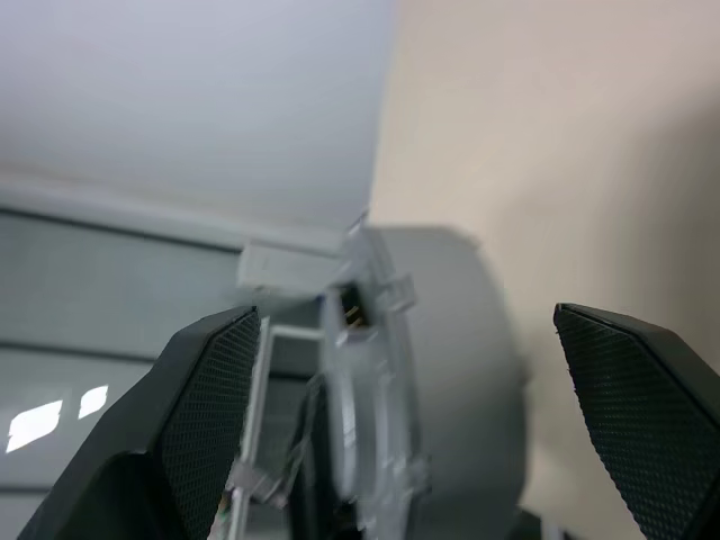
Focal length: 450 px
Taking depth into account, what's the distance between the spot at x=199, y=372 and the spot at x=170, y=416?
I'd say 1 cm.
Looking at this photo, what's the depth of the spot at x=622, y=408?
I'd say 8 cm.
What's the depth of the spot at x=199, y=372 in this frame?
Approximately 7 cm.
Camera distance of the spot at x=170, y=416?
The spot at x=170, y=416 sits about 6 cm away.
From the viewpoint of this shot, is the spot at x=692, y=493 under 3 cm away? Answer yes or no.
No.
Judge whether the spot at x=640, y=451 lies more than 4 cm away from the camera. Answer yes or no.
Yes.
